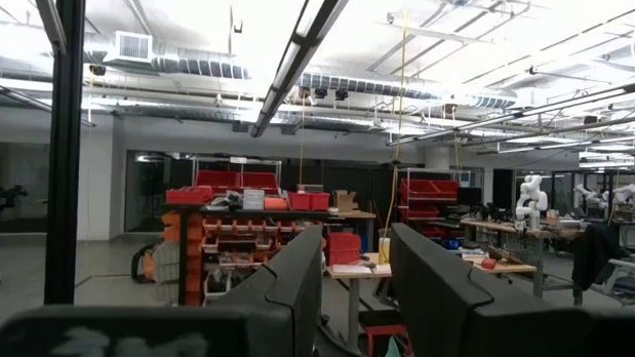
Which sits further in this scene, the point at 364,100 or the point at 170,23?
the point at 364,100

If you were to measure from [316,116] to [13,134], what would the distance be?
4.284 m

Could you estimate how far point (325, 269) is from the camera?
2491mm

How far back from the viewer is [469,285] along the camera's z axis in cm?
6.4

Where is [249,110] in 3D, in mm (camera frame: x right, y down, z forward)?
(-1005, -1011, 4954)

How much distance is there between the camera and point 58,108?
604mm

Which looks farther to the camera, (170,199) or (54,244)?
(170,199)

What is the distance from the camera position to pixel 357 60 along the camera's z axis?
418.7 centimetres

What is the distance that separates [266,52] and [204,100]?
4.504ft

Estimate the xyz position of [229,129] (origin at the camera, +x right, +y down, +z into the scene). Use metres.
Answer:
(-1.473, -0.812, 5.570)

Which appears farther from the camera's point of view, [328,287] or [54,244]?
[328,287]

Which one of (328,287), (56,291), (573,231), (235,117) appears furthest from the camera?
(235,117)

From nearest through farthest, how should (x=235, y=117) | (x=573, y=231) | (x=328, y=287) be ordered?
(x=573, y=231) < (x=328, y=287) < (x=235, y=117)

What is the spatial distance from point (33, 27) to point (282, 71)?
2.581 m

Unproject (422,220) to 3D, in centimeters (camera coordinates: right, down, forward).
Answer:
(163.9, 65.2, 515.9)

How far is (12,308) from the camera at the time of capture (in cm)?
330.6

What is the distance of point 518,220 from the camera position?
3.491 metres

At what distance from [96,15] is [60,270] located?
3779mm

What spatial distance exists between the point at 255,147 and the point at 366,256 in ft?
10.940

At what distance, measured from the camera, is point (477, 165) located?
5.511 m

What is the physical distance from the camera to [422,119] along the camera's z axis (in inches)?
210.20

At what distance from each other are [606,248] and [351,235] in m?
2.633

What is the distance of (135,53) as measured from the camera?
3.465 metres
